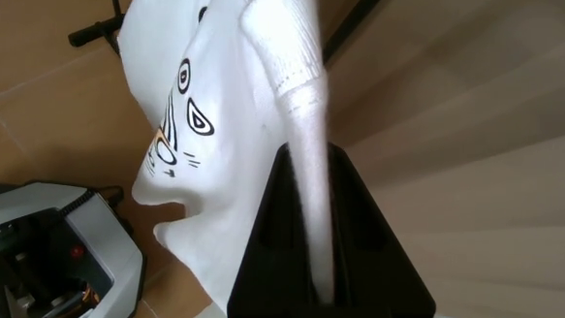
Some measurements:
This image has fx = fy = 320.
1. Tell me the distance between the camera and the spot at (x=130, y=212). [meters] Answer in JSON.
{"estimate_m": 1.055}
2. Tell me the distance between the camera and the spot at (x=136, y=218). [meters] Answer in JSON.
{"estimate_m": 1.057}
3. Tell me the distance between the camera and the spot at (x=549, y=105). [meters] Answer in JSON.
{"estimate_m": 0.504}
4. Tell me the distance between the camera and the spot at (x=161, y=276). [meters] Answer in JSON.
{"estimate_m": 1.048}
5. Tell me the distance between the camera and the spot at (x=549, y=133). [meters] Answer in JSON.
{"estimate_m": 0.530}
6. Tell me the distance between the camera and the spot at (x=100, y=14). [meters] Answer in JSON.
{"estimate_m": 1.154}
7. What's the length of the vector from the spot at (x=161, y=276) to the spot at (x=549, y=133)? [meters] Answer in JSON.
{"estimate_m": 1.112}
